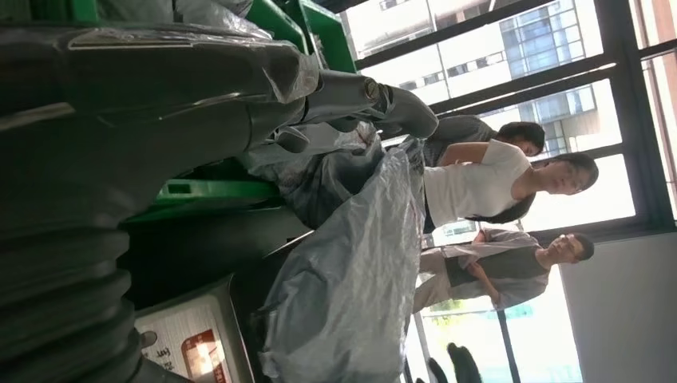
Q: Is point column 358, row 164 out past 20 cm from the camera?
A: Yes.
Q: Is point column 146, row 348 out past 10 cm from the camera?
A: Yes.
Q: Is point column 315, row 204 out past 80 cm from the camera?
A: No.
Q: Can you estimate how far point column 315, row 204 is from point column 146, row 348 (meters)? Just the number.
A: 0.20
